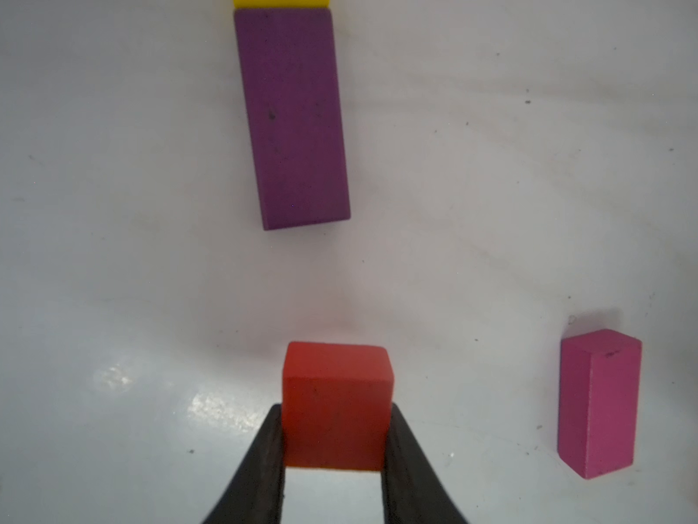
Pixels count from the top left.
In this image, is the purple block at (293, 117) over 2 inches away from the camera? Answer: Yes
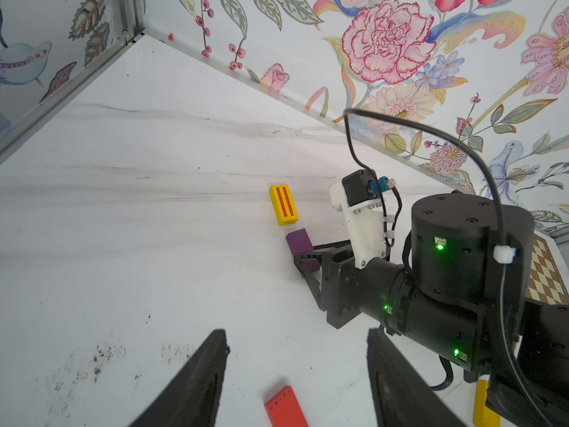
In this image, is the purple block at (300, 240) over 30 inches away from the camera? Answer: No
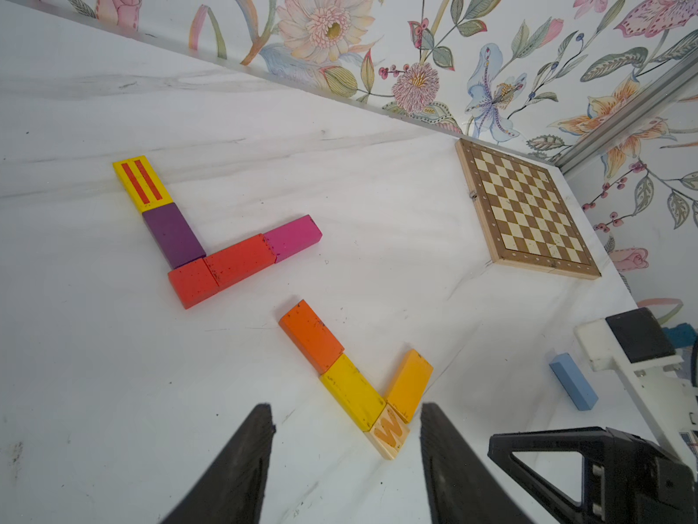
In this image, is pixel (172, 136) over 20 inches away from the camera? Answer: No
